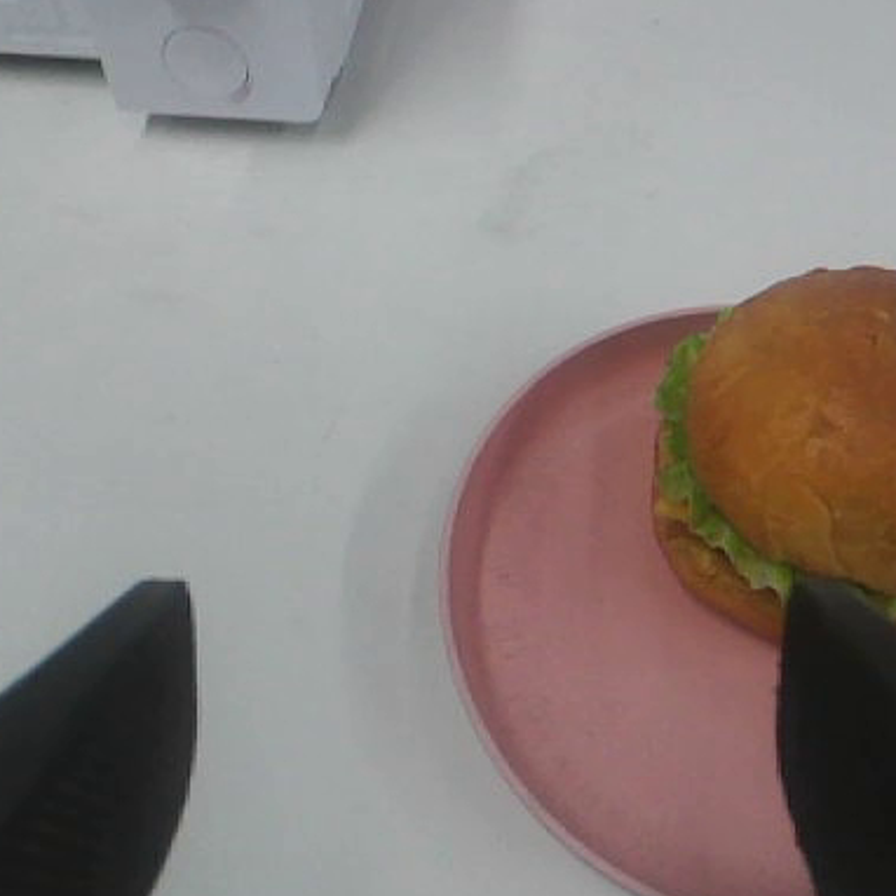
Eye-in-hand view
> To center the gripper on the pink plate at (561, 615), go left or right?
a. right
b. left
a
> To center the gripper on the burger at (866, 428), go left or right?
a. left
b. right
b
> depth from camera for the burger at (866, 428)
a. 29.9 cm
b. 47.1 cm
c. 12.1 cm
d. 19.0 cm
a
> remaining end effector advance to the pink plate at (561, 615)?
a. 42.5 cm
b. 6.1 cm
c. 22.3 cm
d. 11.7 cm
c
